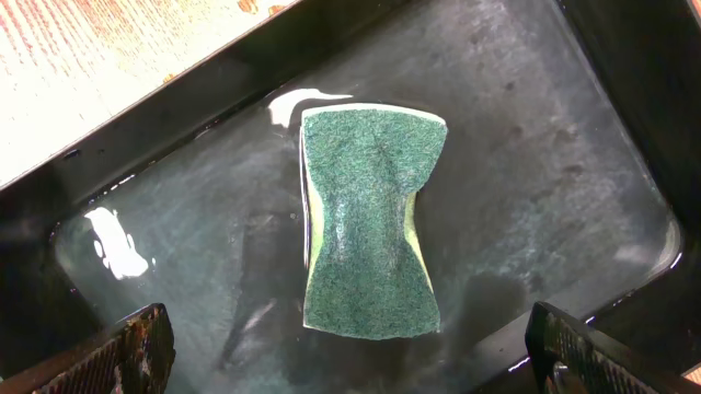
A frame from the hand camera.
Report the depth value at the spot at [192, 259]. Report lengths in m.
~0.16 m
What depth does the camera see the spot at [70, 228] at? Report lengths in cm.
~15 cm
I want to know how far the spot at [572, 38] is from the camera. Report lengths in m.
~0.16 m
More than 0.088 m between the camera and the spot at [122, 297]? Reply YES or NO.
YES
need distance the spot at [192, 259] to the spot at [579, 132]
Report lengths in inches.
~7 in
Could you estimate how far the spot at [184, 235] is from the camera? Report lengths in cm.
~16 cm
